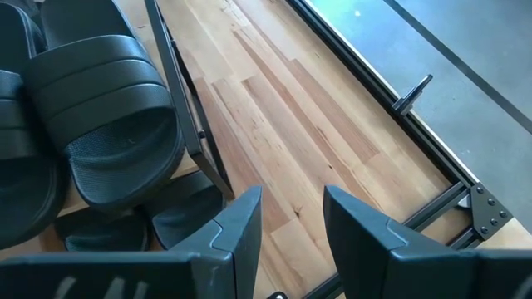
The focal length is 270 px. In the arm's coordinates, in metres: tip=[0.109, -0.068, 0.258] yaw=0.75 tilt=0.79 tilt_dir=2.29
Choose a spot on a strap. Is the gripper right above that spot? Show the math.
Strap: pixel (17, 144)
Going straight down, the gripper lands at: (272, 250)
Error right in the image ≈ -0.197 m
Error up in the image ≈ 0.058 m
Image right, in the arm's axes = (cos(yaw), sin(yaw)) = (cos(0.75), sin(0.75)) = (0.732, 0.682)
Image up, in the arm's axes = (-sin(yaw), cos(yaw)) = (-0.682, 0.732)
Move = error right × image right + error up × image up = -0.197 × (0.732, 0.682) + 0.058 × (-0.682, 0.732) = (-0.184, -0.092) m
Goal = tip + move = (0.109, -0.068) + (-0.184, -0.092) = (-0.075, -0.160) m
Distance to move = √((-0.184)² + (-0.092)²) = 0.206 m
Lined up (within 0.02 m)? 0.206 ≥ 0.02, so no
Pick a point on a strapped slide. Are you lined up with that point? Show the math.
Strapped slide: pixel (100, 95)
Going straight down, the gripper lands at: (272, 250)
Error right in the image ≈ -0.140 m
Error up in the image ≈ 0.096 m
Image right, in the arm's axes = (cos(yaw), sin(yaw)) = (cos(0.75), sin(0.75)) = (0.732, 0.682)
Image up, in the arm's axes = (-sin(yaw), cos(yaw)) = (-0.682, 0.732)
Move = error right × image right + error up × image up = -0.140 × (0.732, 0.682) + 0.096 × (-0.682, 0.732) = (-0.168, -0.025) m
Goal = tip + move = (0.109, -0.068) + (-0.168, -0.025) = (-0.059, -0.093) m
Distance to move = √((-0.168)² + (-0.025)²) = 0.170 m
Lined up (within 0.02 m)? 0.170 ≥ 0.02, so no
